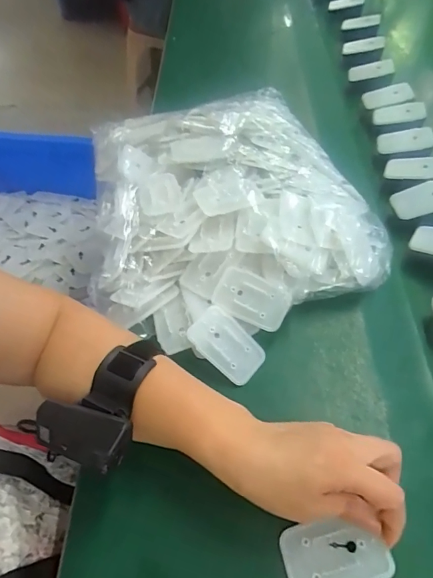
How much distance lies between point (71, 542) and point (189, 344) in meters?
0.17

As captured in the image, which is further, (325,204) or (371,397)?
(325,204)

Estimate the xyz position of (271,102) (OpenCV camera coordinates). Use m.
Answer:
(0.074, -0.249, 0.549)

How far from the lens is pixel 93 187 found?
782 millimetres

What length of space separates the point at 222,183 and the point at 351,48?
446mm

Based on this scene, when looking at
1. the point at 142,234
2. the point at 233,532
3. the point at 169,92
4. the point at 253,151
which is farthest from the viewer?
the point at 169,92

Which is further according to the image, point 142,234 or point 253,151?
point 253,151

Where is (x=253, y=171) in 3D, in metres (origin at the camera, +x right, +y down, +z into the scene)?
(0.041, -0.130, 0.457)

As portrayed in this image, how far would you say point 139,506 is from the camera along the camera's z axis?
318 millimetres

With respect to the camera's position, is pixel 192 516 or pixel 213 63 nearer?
pixel 192 516

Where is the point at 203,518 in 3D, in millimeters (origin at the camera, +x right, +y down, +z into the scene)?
(-9, 167, 311)

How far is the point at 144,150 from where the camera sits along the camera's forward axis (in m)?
0.50

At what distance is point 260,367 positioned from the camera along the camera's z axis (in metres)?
0.38

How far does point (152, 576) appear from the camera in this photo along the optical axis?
0.30m

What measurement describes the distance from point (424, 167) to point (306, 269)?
23.0 cm

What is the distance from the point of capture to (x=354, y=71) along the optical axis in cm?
63.6

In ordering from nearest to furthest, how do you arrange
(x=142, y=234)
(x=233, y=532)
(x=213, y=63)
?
(x=233, y=532), (x=142, y=234), (x=213, y=63)

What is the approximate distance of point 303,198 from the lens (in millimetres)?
407

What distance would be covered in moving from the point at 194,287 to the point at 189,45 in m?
0.94

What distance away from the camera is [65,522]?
38.0 centimetres

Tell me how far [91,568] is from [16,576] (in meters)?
0.06

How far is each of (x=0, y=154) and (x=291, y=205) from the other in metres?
0.61

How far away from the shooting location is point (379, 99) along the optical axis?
58.8 centimetres
